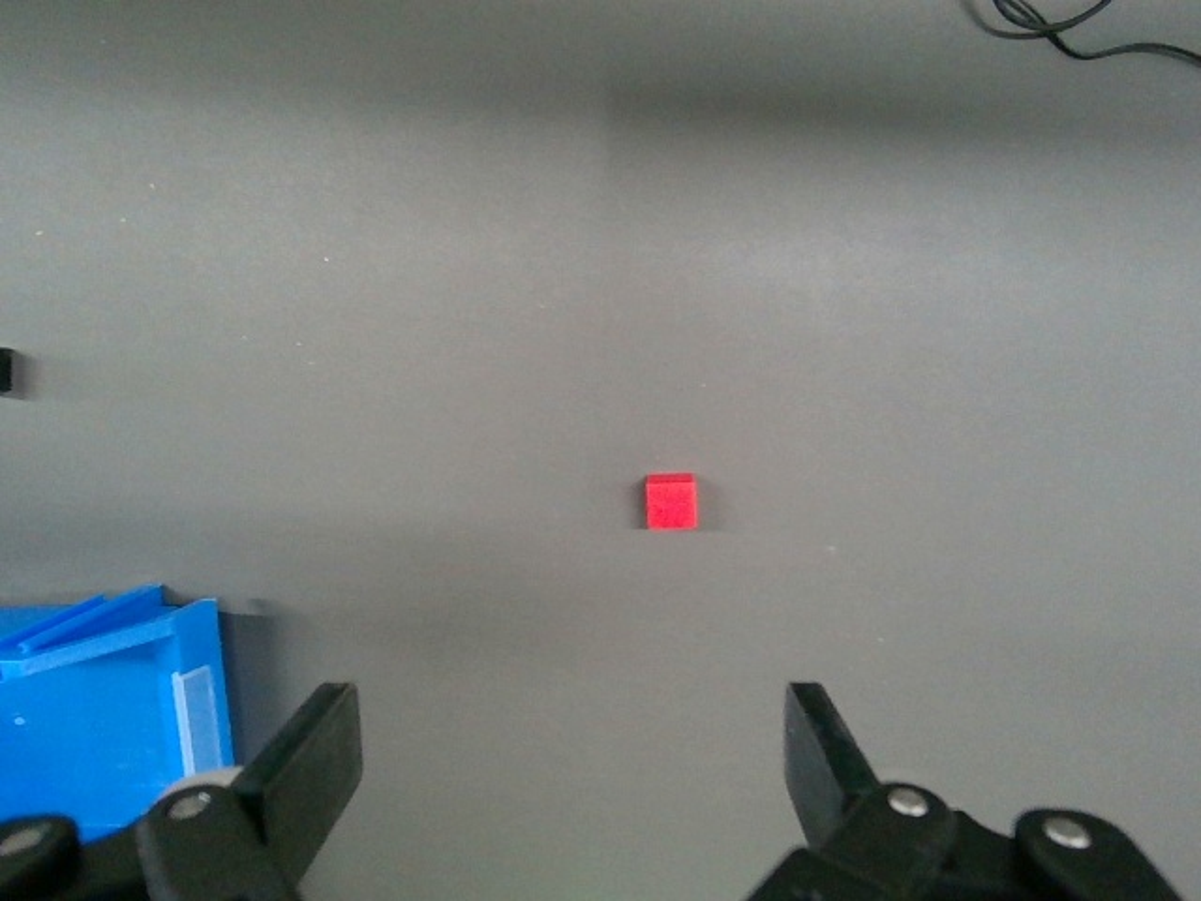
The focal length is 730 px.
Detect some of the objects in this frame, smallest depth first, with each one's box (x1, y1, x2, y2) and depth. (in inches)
- red cube: [646, 473, 698, 531], 22.0 in
- blue plastic bin: [0, 586, 235, 841], 24.4 in

